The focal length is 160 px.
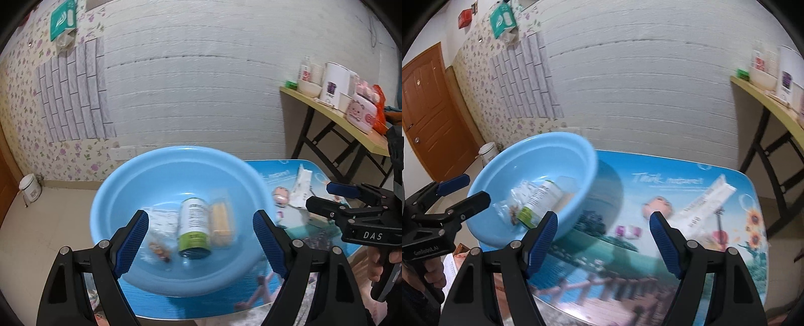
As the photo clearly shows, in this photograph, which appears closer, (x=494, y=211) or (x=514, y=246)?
(x=514, y=246)

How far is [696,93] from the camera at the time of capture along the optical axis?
0.512 meters

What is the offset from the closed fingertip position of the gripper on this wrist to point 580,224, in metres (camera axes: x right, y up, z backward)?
(-0.040, -0.053, -0.121)

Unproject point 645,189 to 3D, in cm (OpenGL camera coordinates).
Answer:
(8.1, -3.4, -28.9)

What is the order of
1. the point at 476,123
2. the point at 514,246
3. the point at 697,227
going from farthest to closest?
the point at 476,123
the point at 697,227
the point at 514,246

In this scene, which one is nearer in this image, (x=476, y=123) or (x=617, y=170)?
(x=617, y=170)

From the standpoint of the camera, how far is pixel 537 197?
24.1 cm

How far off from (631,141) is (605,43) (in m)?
0.541

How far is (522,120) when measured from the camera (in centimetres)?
107.8

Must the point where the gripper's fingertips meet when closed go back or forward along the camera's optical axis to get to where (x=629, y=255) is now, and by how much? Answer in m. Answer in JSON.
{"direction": "forward", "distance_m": 0.071}

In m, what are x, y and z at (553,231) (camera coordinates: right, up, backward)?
(-0.037, -0.043, -0.102)

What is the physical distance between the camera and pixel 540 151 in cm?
32.2

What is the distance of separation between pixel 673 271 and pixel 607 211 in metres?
0.204

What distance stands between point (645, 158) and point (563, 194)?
0.208 meters

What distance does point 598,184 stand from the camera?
1.037ft

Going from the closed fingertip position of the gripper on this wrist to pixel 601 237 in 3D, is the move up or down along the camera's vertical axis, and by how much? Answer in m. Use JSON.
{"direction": "down", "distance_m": 0.068}

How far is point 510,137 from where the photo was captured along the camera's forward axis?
1.327 m

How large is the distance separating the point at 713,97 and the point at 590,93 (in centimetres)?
60.6

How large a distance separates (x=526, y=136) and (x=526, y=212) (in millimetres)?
1203

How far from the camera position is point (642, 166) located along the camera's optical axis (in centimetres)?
33.8

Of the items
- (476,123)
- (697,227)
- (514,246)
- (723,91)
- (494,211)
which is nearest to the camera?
(514,246)

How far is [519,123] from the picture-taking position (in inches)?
44.28

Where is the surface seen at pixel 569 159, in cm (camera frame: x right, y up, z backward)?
(-6.7, 2.6, -29.9)

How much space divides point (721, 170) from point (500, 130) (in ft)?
5.862

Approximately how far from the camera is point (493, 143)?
4.752ft

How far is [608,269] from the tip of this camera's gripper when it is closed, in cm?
11.8

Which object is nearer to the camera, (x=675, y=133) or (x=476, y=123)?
(x=675, y=133)
